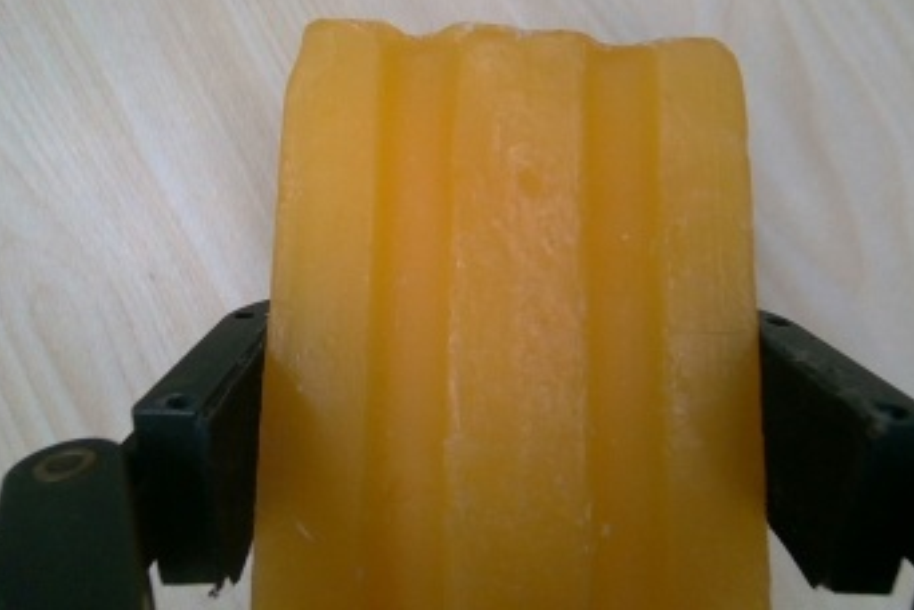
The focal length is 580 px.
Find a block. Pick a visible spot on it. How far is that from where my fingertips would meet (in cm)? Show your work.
Where the fingertips would meet: at (488, 322), depth ≈ 11.2 cm
Block: at (506, 317), depth ≈ 7.5 cm
Ahead = object depth - fingertip depth = 7.5 - 11.2 = -3.7 cm
Right of the fingertips ≈ -0.1 cm
Down from the fingertips ≈ -0.3 cm
Straight-line distance = √(ahead² + right² + down²) = √((-3.7)² + (-0.1)² + (-0.3)²) = 3.7 cm
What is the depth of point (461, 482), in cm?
7.2
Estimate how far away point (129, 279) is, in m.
0.136
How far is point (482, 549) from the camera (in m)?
0.071
